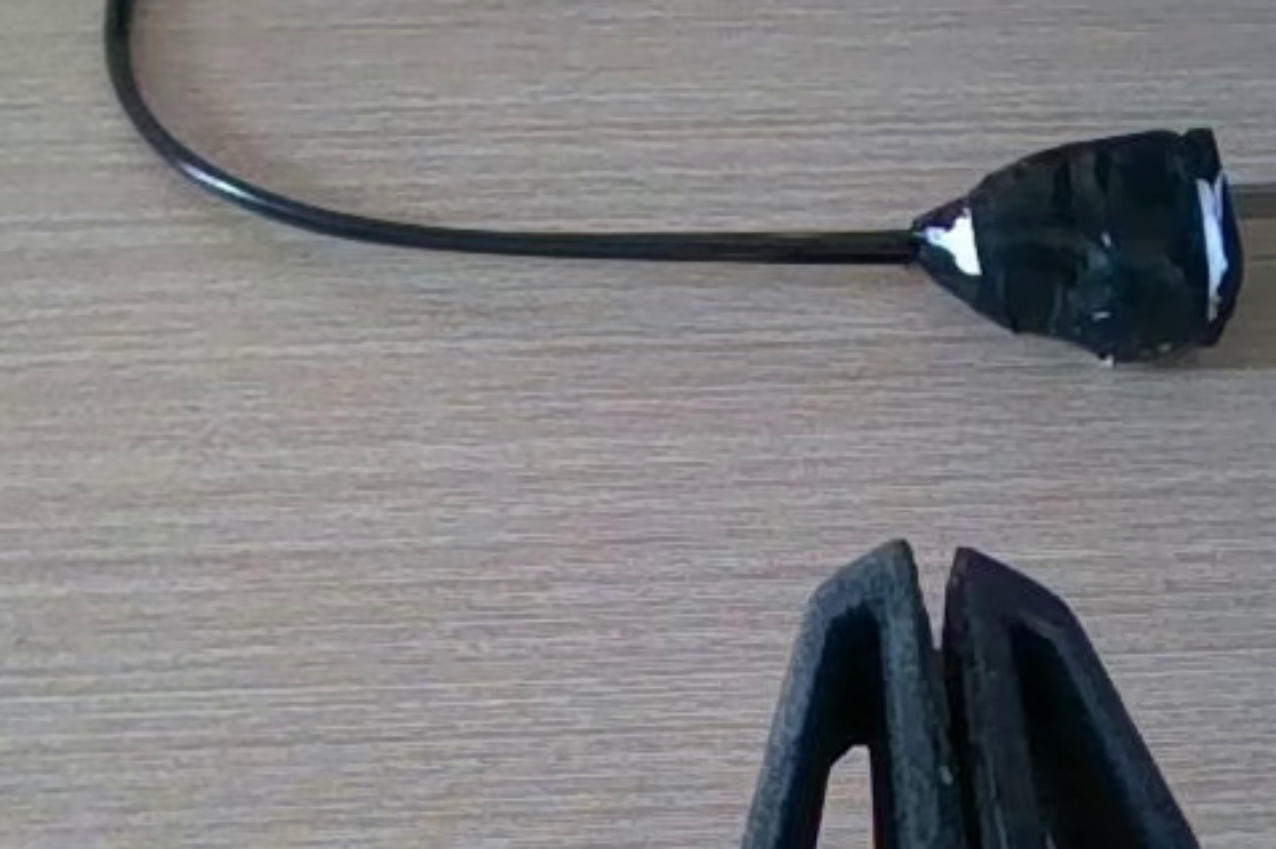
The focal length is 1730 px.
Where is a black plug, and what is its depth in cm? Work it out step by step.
Pixel: (1085, 249)
Edge pixels: (929, 277), (1236, 233)
Apparent size = sqrt((1236 - 929)**2 + (277 - 233)**2) = 310 px
Physical size ~ 4.7 cm
Distance from the camera = focal length * physical size / apparent size = 1730 * 4.7 / 310 = 26.2 cm
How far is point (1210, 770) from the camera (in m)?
0.245
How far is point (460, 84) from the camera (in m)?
0.285
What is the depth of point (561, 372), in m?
0.264
